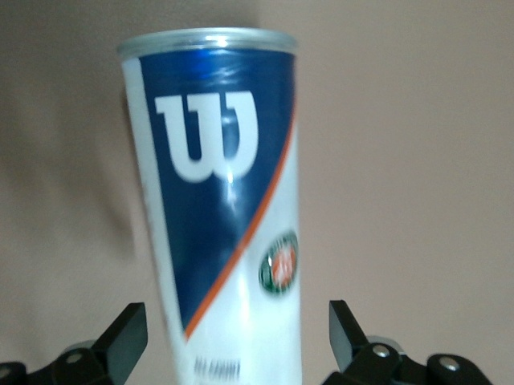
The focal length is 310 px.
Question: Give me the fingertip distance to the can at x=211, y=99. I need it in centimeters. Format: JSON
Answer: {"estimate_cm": 10.6}

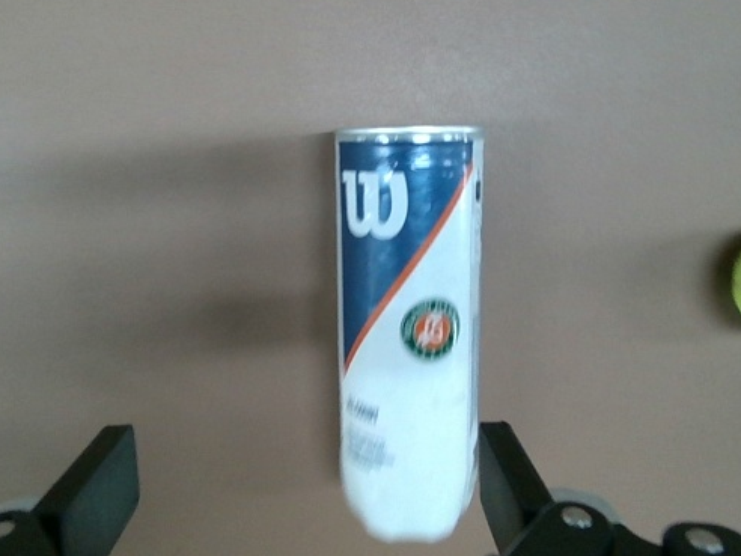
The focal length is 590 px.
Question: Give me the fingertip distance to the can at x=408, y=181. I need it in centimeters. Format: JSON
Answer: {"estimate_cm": 13.4}

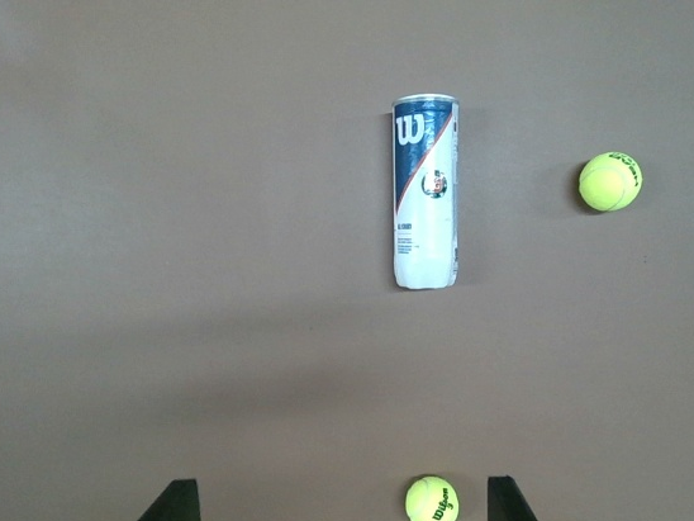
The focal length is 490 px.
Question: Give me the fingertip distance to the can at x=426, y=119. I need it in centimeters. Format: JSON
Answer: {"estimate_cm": 45.0}

